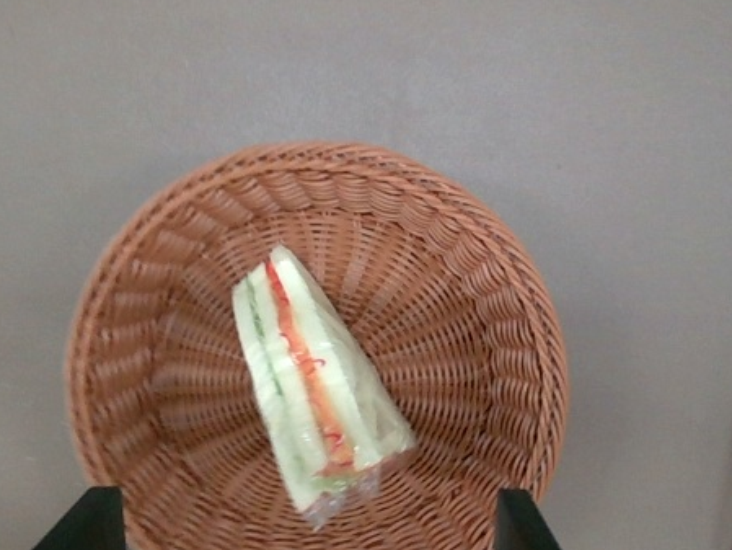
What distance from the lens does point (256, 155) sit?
0.35 m

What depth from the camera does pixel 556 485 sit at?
1.395ft

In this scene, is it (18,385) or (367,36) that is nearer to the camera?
(367,36)

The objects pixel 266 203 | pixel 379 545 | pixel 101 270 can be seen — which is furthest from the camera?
pixel 379 545

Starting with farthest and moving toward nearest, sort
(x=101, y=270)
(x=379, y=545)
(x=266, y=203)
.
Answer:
(x=379, y=545)
(x=266, y=203)
(x=101, y=270)

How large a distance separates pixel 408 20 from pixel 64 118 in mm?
225

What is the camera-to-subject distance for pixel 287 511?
0.42 meters

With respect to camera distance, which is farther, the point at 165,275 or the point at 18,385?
the point at 18,385

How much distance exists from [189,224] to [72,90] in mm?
124

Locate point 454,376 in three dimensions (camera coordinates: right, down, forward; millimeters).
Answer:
(56, 65, 405)

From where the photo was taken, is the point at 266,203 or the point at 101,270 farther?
the point at 266,203

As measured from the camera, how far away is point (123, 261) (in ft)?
1.16

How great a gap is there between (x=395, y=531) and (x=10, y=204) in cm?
32.9

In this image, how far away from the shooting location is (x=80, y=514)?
12.9 centimetres

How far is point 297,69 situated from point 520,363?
0.23 metres

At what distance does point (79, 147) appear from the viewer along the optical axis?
15.90 inches

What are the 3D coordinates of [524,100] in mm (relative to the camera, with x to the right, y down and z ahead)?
(99, -109, 399)

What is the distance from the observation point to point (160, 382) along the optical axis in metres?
0.41

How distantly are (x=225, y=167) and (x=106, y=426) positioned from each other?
0.17m

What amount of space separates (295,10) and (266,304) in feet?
0.60

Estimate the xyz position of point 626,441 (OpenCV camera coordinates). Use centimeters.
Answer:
(17.5, 11.2, 42.2)

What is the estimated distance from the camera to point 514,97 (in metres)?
0.40

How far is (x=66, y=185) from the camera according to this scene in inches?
16.01
